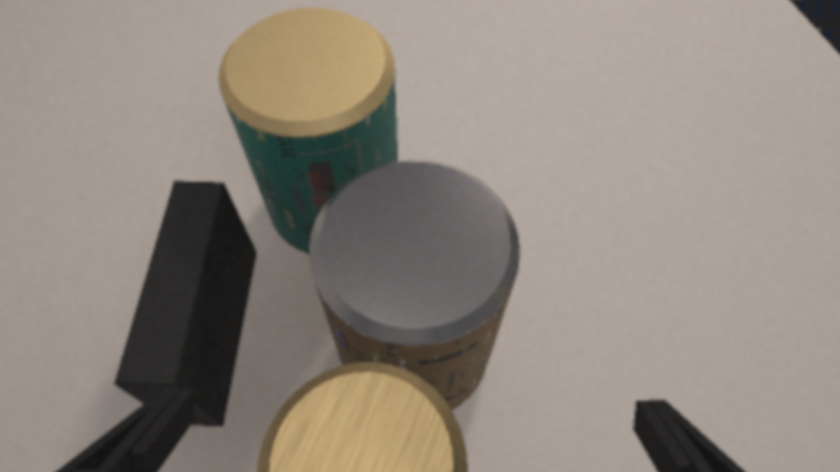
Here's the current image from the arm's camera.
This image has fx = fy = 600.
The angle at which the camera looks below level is 60 degrees.
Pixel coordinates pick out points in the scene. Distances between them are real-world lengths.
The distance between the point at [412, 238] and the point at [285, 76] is 0.09 m.
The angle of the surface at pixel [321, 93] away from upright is 90 degrees.
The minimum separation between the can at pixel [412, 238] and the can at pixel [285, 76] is 0.02 m.
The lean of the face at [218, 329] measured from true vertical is 0 degrees.
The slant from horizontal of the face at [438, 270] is 0 degrees.
